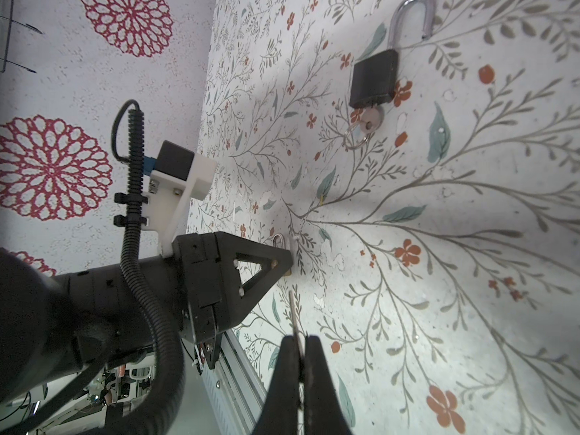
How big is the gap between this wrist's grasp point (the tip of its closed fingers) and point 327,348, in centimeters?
11.2

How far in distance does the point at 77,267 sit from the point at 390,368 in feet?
2.407

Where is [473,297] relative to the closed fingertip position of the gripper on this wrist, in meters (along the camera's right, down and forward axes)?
(0.085, -0.013, 0.018)

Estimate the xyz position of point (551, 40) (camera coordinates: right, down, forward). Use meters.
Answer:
(0.110, -0.070, 0.094)

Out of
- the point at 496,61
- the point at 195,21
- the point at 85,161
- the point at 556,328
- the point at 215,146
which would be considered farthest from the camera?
the point at 195,21

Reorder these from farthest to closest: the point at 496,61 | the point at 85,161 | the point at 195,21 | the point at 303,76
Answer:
the point at 195,21 > the point at 85,161 > the point at 303,76 > the point at 496,61

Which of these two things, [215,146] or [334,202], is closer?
[334,202]

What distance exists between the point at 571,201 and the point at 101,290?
0.245 metres

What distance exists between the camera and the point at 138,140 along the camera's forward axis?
18.9cm

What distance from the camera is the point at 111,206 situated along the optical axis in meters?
0.622

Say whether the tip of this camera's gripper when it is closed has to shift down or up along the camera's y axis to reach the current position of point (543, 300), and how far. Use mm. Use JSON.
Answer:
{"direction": "up", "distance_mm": 17}

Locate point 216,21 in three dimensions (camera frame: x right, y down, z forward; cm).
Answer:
(-16.3, -41.5, 54.9)

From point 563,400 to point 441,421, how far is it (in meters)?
0.054

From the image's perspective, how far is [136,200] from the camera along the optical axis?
0.190 meters

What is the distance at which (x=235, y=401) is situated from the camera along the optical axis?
32.5cm

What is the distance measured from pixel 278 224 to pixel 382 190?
0.441 feet

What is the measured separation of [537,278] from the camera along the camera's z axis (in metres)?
0.095

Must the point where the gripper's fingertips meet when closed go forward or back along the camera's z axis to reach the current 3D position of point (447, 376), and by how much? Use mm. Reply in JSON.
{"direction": "forward", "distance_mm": 25}

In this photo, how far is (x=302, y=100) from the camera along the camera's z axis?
24.5cm

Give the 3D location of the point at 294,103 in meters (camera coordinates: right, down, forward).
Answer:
(0.006, -0.114, 0.257)

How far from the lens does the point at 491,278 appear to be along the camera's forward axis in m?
0.108

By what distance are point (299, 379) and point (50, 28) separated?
0.762 meters

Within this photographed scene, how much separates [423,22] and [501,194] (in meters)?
0.107

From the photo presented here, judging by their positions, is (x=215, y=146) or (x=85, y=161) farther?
(x=85, y=161)

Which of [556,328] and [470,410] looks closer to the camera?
[556,328]

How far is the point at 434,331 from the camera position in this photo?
0.417 ft

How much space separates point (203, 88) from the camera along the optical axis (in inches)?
26.48
